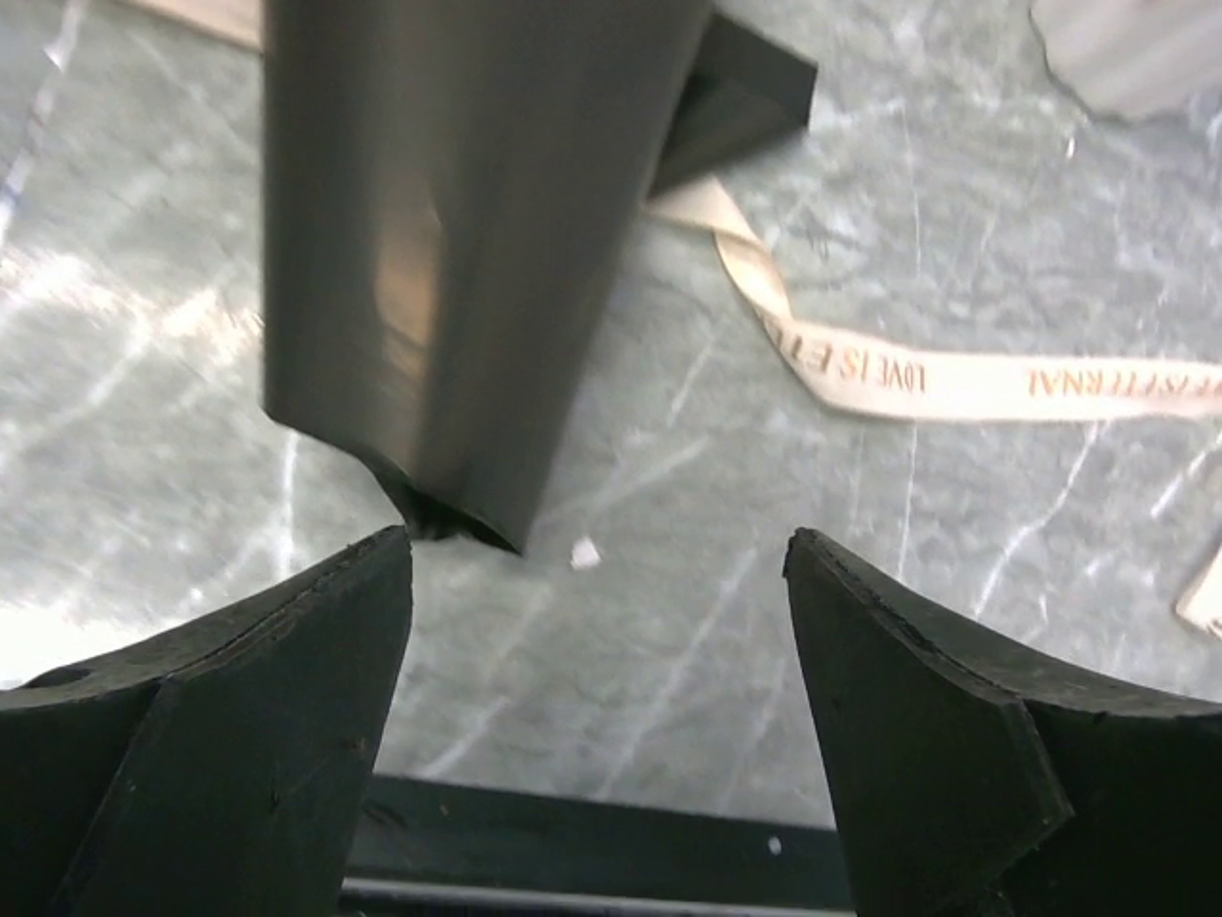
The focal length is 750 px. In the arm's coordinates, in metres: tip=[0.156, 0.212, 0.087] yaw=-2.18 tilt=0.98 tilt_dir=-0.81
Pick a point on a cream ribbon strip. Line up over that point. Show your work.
Cream ribbon strip: at (863, 373)
Spot straight below the gripper: (533, 534)
Offset right in the picture ≈ 0.118 m
Offset up in the picture ≈ 0.056 m
Picture right, in the arm's axes = (cos(yaw), sin(yaw)) = (cos(-2.18), sin(-2.18)) = (-0.572, -0.820)
Picture up, in the arm's axes = (-sin(yaw), cos(yaw)) = (0.820, -0.572)
Move = offset right * picture right + offset up * picture up = 0.118 * (-0.572, -0.820) + 0.056 * (0.820, -0.572) = (-0.022, -0.129) m
Target = tip + move = (0.156, 0.212) + (-0.022, -0.129) = (0.134, 0.083) m
Length of the move = sqrt((-0.022)^2 + (-0.129)^2) = 0.131 m
Lined up to begin with (within 0.02 m)? 0.131 >= 0.02, so no
